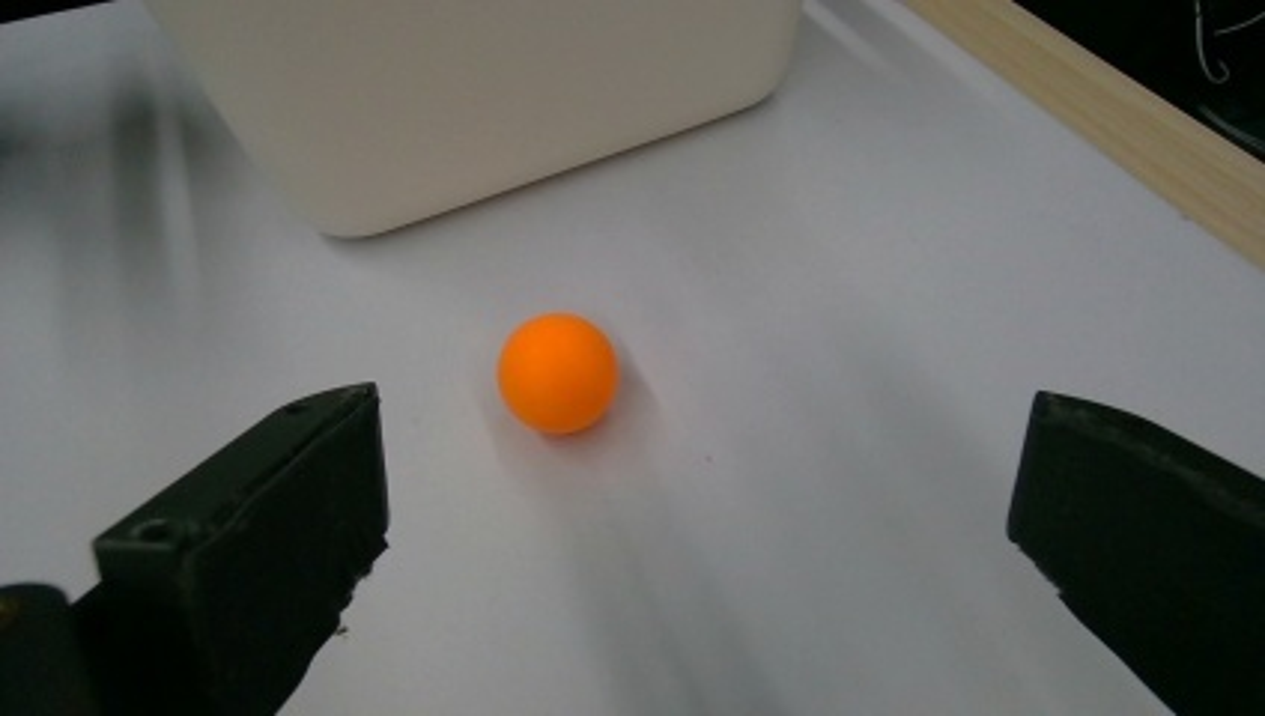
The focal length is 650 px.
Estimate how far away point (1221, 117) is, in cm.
118.9
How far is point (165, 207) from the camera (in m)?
0.29
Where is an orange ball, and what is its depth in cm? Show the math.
Pixel: (559, 365)
Edges: (557, 314), (557, 434)
Size in pixels = 434 - 314 = 120 px
Physical size ≈ 3.9 cm
Distance = focal length × physical size / size in pixels = 650 × 3.9 / 120 = 21.1 cm
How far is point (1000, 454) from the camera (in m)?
0.22
